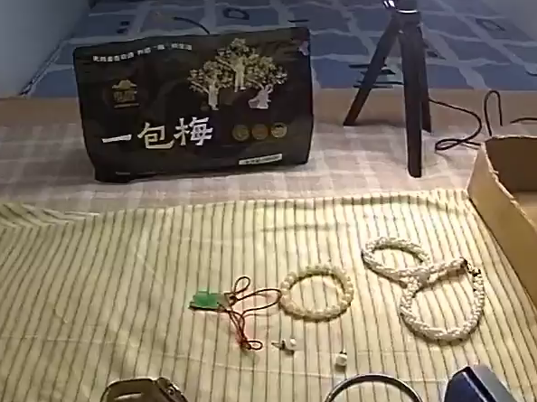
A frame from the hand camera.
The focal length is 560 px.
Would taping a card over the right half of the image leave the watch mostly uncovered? yes
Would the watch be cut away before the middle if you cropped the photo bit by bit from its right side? no
